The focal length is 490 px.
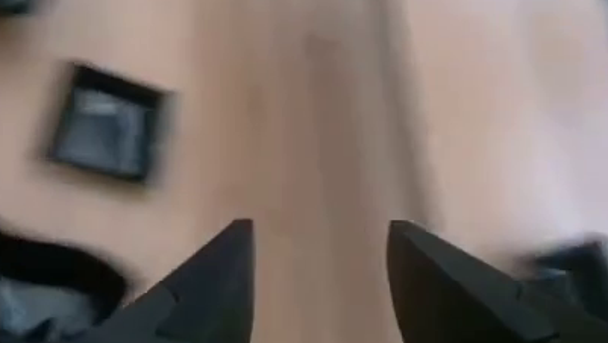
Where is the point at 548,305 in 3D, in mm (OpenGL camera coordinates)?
(33, -18, -70)

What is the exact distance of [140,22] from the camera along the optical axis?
31.1 centimetres

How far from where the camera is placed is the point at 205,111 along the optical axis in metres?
0.317

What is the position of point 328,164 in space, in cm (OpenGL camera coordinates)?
(1.7, 0.5, -36.1)

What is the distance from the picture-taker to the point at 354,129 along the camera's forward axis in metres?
0.386

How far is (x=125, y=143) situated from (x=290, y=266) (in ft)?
0.418

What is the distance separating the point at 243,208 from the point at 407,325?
8.79 inches

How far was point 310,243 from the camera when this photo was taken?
1.085ft

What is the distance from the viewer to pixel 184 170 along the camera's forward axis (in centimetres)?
29.6

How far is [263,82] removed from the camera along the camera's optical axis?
351mm

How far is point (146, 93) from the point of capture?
0.951ft

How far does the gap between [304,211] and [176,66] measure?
128 millimetres

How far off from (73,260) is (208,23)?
18.6cm

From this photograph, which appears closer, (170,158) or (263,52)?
(170,158)

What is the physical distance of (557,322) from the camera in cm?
6.6

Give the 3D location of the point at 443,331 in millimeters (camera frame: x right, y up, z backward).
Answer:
(22, -26, -81)

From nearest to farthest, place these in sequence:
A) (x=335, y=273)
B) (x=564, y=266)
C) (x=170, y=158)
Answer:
(x=564, y=266) → (x=170, y=158) → (x=335, y=273)

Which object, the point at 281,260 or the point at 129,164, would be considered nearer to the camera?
the point at 129,164

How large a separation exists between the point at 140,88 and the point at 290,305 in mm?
161

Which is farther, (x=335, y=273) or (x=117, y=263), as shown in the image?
(x=335, y=273)

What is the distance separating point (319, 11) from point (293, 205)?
0.173 m

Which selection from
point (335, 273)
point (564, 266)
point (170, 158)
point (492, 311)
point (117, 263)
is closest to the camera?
point (492, 311)

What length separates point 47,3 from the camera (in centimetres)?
28.0
